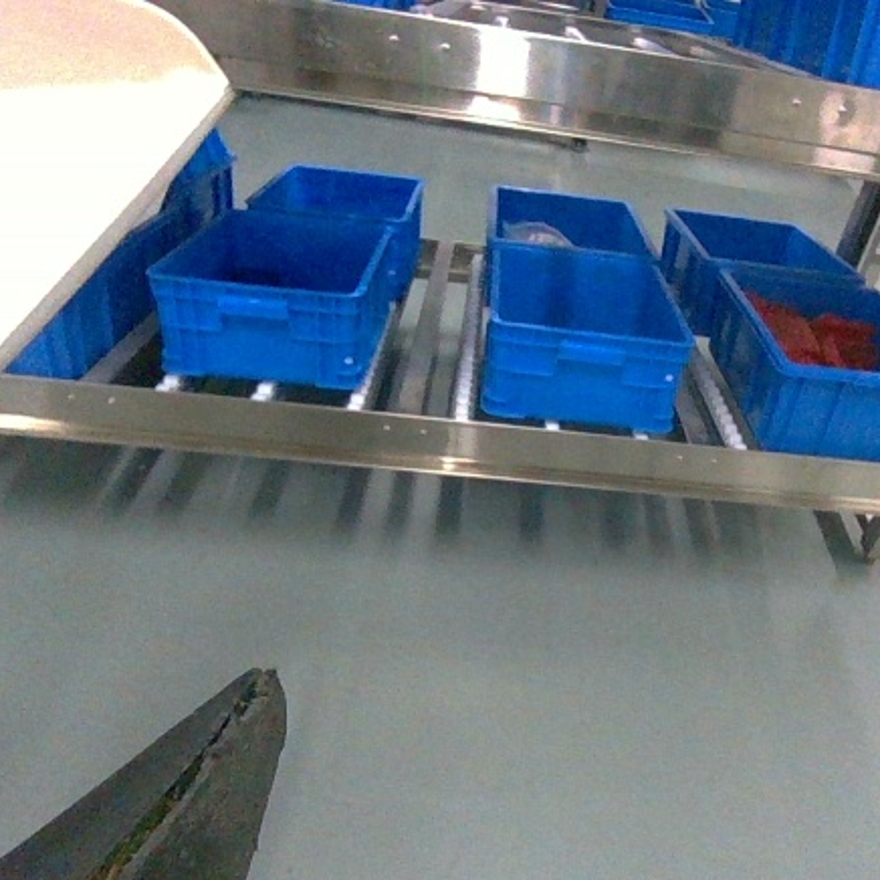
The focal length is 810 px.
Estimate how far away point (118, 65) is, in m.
0.327
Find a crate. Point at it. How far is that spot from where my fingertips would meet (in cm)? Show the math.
Where the fingertips would meet: at (611, 683), depth: about 10.1 cm
Crate: at (543, 362), depth: about 126.4 cm
Ahead = object depth - fingertip depth = 126.4 - 10.1 = 116.3 cm
Right of the fingertips: about -0.2 cm
Down from the fingertips: about -23.7 cm
Straight-line distance = sqrt(ahead^2 + right^2 + down^2) = sqrt(116.3^2 + (-0.2)^2 + (-23.7)^2) = 118.7 cm
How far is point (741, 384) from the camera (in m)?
1.451
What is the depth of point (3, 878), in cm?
6.6
